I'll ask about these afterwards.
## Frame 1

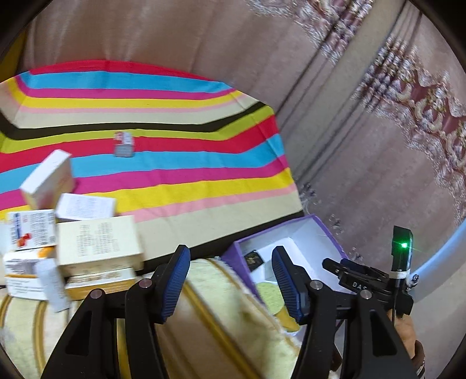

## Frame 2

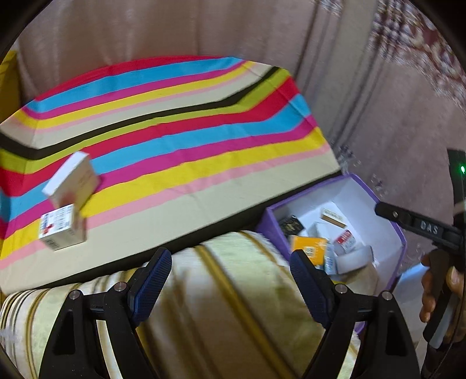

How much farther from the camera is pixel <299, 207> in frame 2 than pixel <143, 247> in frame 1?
4.9 in.

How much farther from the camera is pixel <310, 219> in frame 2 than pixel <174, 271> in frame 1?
12.4 in.

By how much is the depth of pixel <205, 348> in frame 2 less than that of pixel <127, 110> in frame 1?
12.8 in.

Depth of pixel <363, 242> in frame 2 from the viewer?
15.0 in.

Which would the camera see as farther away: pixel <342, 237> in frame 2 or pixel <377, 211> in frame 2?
Pixel <342, 237> in frame 2.

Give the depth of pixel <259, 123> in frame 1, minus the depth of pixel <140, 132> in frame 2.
6.5 in.

